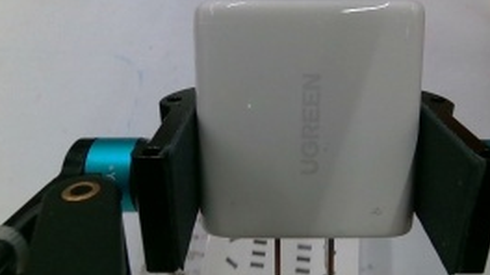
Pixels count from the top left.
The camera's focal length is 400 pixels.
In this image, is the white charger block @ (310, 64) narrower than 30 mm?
No
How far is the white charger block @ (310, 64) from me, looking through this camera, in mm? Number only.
85
